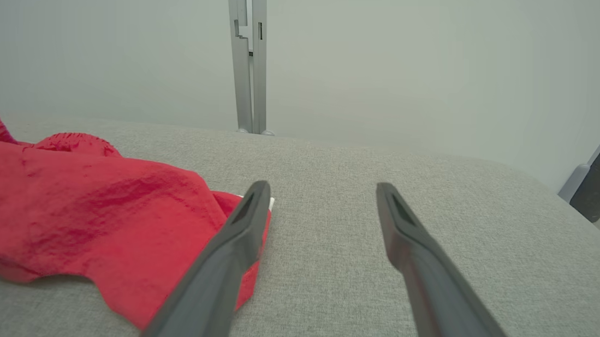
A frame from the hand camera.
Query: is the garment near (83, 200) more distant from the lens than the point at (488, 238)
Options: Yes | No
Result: No
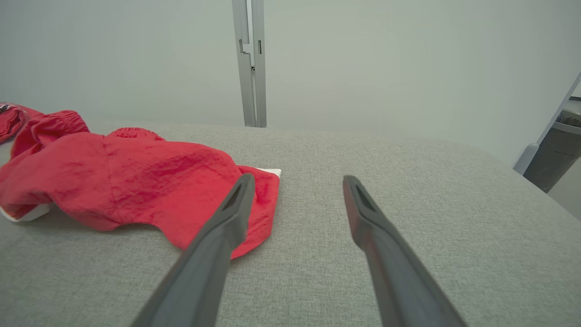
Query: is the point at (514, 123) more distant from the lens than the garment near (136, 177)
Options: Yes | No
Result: Yes
